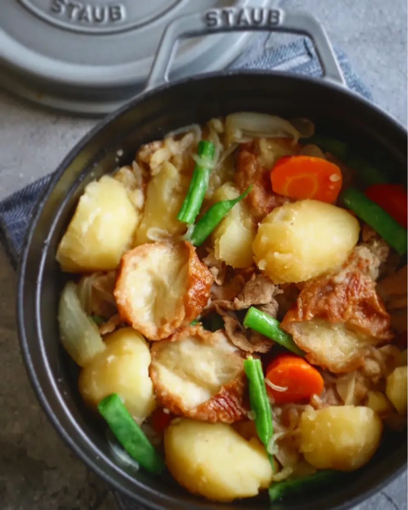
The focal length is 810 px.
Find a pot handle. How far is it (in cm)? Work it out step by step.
Location: (242, 25)
Opposite edges: (162, 36), (326, 35)
Apparent span = √((326 − 162)² + (36 − 35)²) = 164 px
Real span ≈ 8.0 cm
Depth = focal length × real span / apparent span = 810 × 8.0 / 164 = 39.5 cm
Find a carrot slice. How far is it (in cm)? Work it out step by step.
Location: (307, 178)
Opposite edges: (270, 173), (341, 183)
Apparent span = √((341 − 270)² + (183 − 173)²) = 72 px
Real span ≈ 3.8 cm
Depth = focal length × real span / apparent span = 810 × 3.8 / 72 = 42.8 cm
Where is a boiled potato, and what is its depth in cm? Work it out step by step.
Location: (216, 460)
Opposite edges: (164, 440), (270, 482)
Apparent span = √((270 − 164)² + (482 − 440)²) = 114 px
Real span ≈ 5.5 cm
Depth = focal length × real span / apparent span = 810 × 5.5 / 114 = 39.1 cm
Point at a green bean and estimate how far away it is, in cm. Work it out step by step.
Location: (259, 401)
Opposite edges: (250, 356), (273, 466)
Apparent span = √((273 − 250)² + (466 − 356)²) = 112 px
Real span ≈ 5.5 cm
Depth = focal length × real span / apparent span = 810 × 5.5 / 112 = 39.8 cm
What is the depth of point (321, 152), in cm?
43.6
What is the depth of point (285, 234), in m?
0.406
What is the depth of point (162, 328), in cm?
41.0
